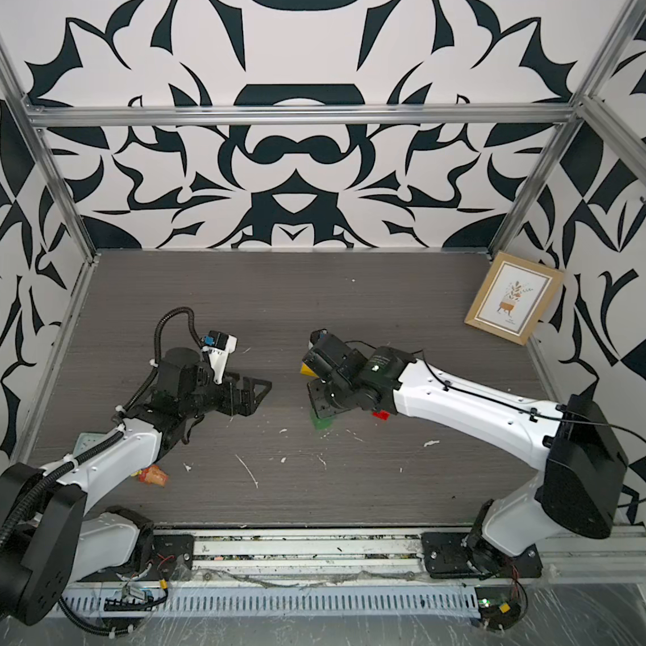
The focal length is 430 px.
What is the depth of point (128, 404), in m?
0.683
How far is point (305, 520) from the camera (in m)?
0.799
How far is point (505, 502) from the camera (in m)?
0.613
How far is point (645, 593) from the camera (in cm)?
72.6
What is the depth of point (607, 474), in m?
0.461
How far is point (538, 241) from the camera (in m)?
1.095
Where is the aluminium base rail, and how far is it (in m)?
(221, 556), 0.768 m
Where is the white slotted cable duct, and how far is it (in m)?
(449, 599), 0.722 m
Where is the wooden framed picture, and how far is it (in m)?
(514, 298), 1.014 m
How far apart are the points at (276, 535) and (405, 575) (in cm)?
23.0
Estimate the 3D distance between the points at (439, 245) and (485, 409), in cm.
86.6
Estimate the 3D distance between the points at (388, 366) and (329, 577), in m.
0.426
